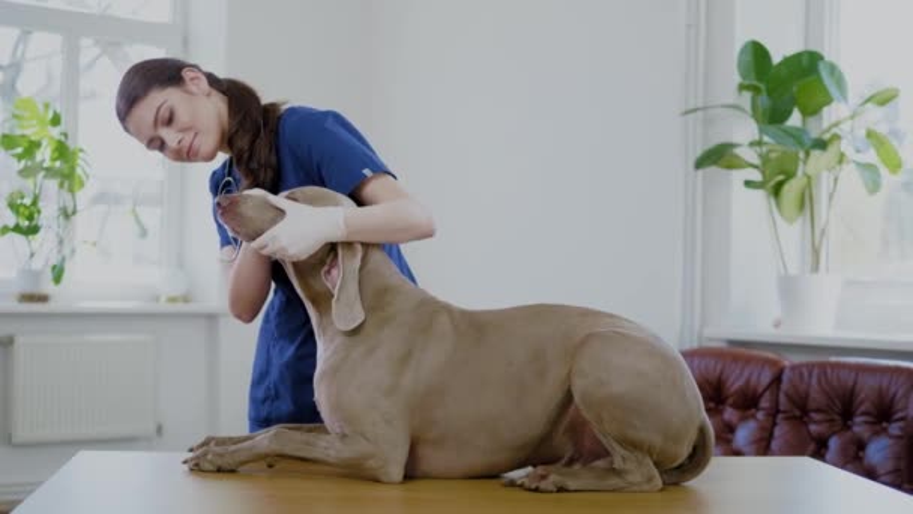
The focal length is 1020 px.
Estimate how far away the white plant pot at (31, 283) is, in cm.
428.5
